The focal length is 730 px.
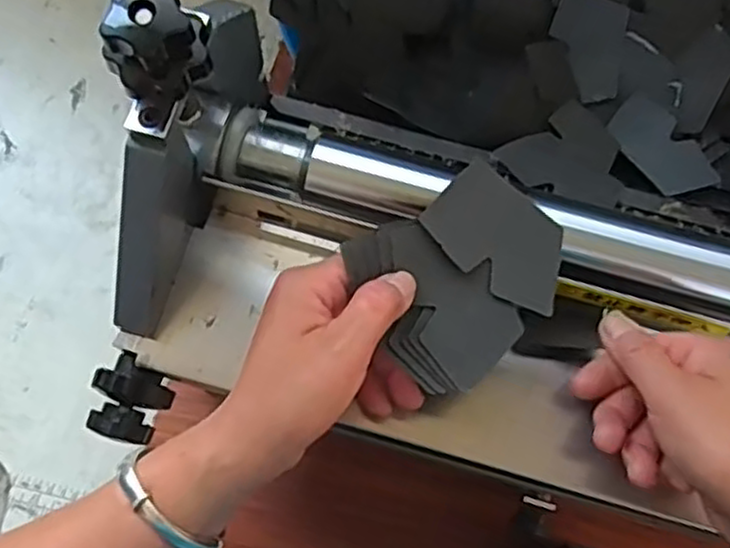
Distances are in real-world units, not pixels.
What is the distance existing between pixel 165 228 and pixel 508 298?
0.184 meters

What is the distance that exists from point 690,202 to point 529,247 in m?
0.195

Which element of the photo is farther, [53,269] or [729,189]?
[53,269]

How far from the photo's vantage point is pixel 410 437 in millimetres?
417

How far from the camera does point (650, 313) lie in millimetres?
393

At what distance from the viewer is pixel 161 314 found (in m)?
0.414

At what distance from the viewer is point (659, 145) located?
53.6 centimetres

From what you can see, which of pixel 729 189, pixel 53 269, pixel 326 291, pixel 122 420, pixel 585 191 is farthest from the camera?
pixel 53 269

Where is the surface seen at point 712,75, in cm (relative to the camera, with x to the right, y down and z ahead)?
(25.4, -14.5, 53.5)

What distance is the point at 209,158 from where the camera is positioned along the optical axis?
1.333 ft

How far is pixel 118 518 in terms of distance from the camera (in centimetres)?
31.3

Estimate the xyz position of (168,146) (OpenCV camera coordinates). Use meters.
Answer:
(-0.095, -0.061, 0.353)

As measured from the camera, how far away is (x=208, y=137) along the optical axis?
0.404 m

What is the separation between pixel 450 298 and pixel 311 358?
0.274 ft

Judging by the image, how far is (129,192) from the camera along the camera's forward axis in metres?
0.365

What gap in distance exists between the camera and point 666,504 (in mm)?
388

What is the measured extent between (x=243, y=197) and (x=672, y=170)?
12.31 inches

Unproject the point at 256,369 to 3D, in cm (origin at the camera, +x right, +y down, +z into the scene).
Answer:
(-4.8, 4.3, 32.7)

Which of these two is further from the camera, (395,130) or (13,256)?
(13,256)

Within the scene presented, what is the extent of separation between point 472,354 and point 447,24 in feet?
1.002

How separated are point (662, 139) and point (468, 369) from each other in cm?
28.7

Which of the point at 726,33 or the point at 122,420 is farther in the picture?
the point at 726,33

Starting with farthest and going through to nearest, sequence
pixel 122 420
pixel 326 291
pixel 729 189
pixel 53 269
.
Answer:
pixel 53 269 > pixel 729 189 > pixel 122 420 > pixel 326 291
